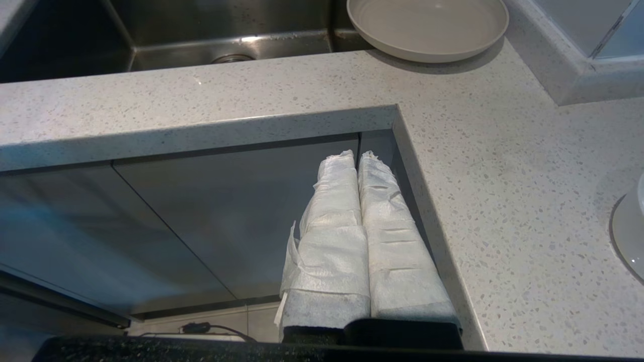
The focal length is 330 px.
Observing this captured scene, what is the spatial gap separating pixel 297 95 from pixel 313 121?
3.6 cm

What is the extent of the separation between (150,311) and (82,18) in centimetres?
86.5

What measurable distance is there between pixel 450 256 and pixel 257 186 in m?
0.30

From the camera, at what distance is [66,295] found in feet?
2.68

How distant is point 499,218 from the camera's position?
27.0cm

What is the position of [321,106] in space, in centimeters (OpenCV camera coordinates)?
(-0.2, -8.2, 35.2)

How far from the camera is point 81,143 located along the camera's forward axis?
34.2cm

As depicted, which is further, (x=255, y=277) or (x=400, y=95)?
(x=255, y=277)

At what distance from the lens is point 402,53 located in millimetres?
367

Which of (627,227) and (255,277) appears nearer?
(627,227)

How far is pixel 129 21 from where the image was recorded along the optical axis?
0.71m

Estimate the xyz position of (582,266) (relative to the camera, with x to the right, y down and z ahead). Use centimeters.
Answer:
(19.7, 6.4, 24.4)

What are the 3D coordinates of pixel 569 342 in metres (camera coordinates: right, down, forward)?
(0.165, 0.107, 0.215)

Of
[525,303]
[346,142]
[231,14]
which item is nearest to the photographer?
[525,303]

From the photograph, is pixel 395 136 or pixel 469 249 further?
pixel 395 136

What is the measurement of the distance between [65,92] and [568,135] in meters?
0.55

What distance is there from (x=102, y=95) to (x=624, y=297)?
52.3 cm

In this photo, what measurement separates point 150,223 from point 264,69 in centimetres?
33.1

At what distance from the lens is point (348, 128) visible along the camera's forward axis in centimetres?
37.4

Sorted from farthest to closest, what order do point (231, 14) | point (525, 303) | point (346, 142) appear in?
point (231, 14) → point (346, 142) → point (525, 303)

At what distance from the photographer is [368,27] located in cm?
41.8

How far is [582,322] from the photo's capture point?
22.1 centimetres

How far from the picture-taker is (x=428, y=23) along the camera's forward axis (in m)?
0.42
